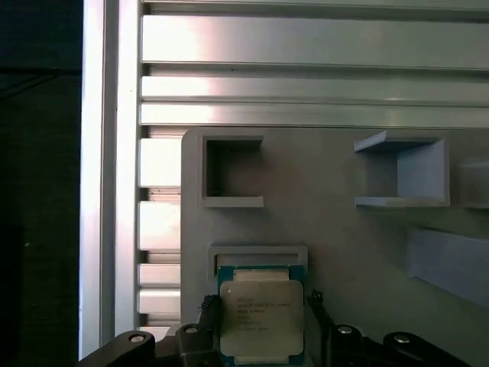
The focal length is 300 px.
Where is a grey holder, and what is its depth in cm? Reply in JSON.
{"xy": [406, 167], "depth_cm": 17.5}
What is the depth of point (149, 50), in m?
0.19
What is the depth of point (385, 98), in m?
0.19
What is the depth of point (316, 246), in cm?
18.5
